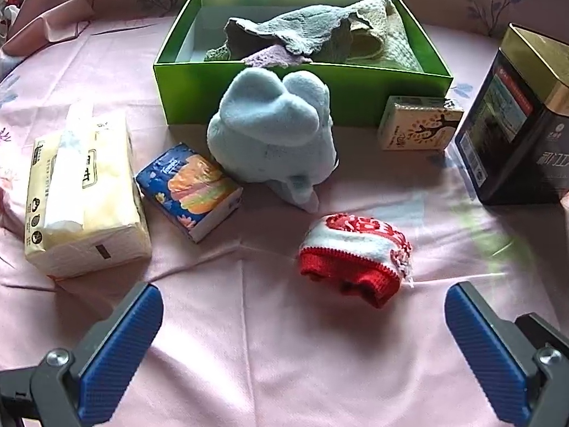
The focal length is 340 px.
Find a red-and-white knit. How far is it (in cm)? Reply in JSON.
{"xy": [362, 255], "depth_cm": 20.1}
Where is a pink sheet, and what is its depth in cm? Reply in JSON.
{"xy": [283, 409], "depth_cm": 17.2}
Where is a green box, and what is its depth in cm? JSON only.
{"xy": [191, 86], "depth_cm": 27.2}
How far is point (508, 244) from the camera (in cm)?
25.9
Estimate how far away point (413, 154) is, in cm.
31.5
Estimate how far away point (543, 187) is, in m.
0.271
